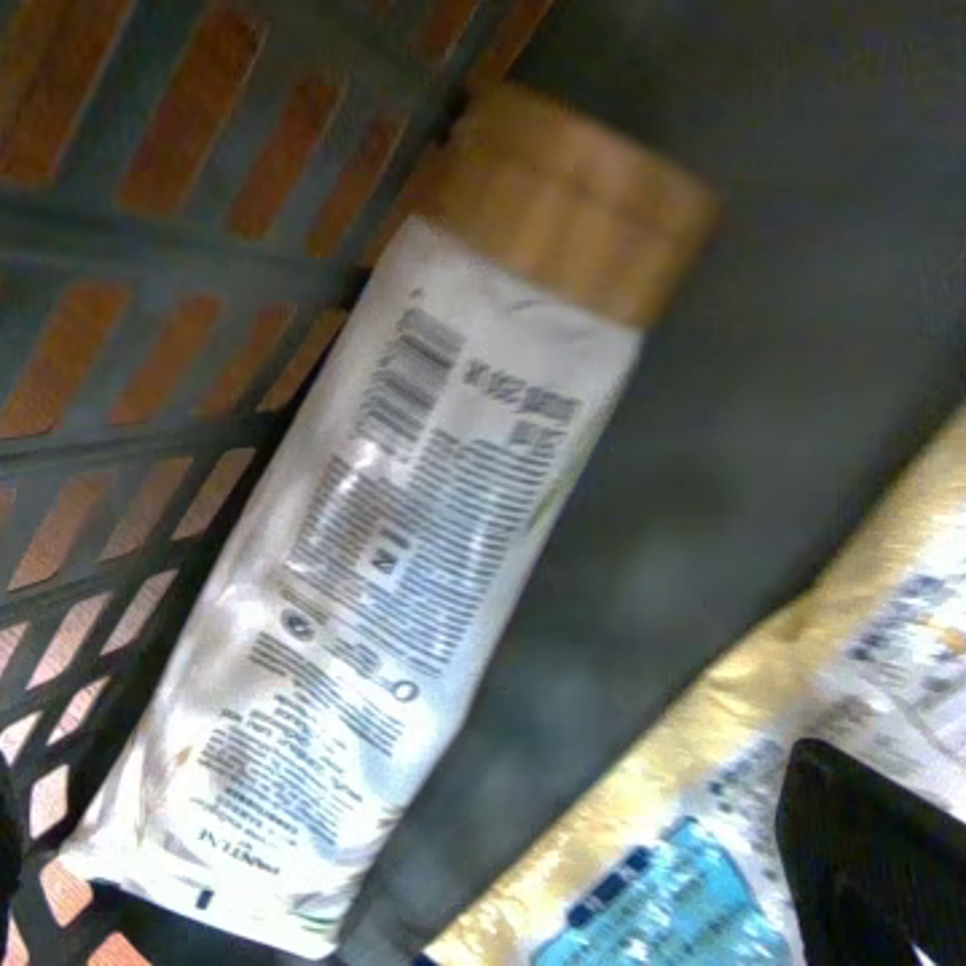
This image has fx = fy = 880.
### Which way and how far, horizontally and vertically, to line the fingers up with the blue label at pixel (x=682, y=902)?
2.4 inches right and 3.6 inches down, roughly.

### how far away is the blue label at pixel (x=682, y=902) from the camera in this shot
Its depth is about 7.4 inches.

### How far does the hand need to go straight ahead to be even with the white pouch at pixel (x=403, y=562)?
2.7 inches along the approach axis.

